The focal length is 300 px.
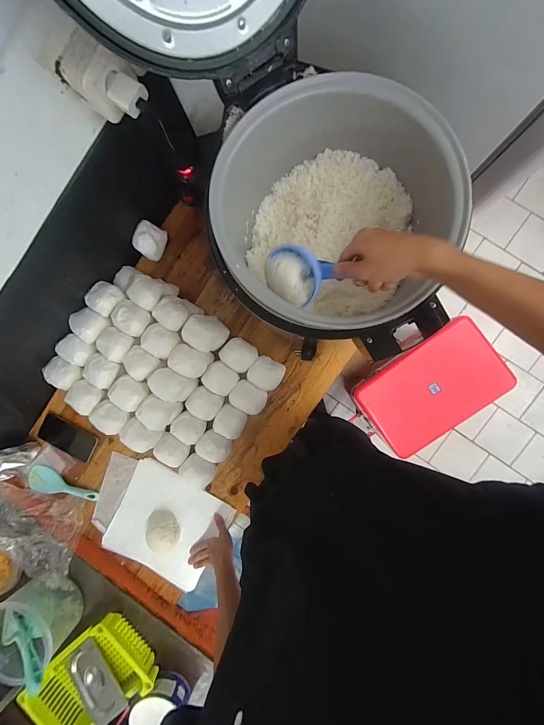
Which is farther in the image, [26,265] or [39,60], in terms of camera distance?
[26,265]

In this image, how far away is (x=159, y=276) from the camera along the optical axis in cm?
77.1

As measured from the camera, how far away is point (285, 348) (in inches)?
29.59

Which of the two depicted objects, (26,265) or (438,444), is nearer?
(26,265)

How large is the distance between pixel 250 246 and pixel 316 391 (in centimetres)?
37.1

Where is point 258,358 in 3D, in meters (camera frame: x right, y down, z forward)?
(-0.033, -0.010, 0.728)

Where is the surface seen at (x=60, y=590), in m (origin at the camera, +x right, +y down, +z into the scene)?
(-0.514, 0.555, 0.729)

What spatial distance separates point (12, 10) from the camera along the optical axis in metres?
0.352

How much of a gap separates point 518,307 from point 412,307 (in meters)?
0.128

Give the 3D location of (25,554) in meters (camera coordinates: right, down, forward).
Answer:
(-0.586, 0.457, 0.713)

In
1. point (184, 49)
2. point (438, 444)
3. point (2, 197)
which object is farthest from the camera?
point (438, 444)

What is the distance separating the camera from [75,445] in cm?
101.2

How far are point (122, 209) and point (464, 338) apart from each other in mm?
1049

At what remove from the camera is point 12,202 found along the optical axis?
0.470m

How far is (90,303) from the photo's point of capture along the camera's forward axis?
70.3cm

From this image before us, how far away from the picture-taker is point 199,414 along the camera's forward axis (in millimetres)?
746

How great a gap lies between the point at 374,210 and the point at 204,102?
0.453m

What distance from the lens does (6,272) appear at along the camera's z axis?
526 mm

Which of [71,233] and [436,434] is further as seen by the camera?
[436,434]

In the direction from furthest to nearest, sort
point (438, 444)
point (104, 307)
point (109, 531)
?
point (438, 444)
point (109, 531)
point (104, 307)

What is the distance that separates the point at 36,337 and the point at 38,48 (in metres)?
0.489

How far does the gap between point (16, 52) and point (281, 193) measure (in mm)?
408

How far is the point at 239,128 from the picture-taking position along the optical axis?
0.429 meters
